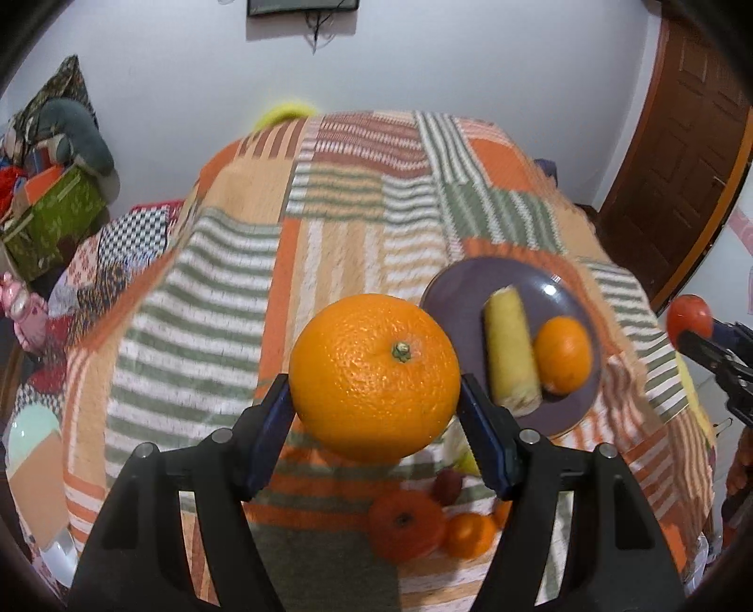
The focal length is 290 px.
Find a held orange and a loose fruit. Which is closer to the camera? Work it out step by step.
Held orange: pixel (374, 377), depth ≈ 9.5 cm
Loose fruit: pixel (407, 523), depth ≈ 12.2 cm
Compare the depths: 9.5 < 12.2
Closer: held orange
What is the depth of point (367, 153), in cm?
38.4
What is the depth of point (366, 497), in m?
0.162
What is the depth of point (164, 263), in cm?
25.8
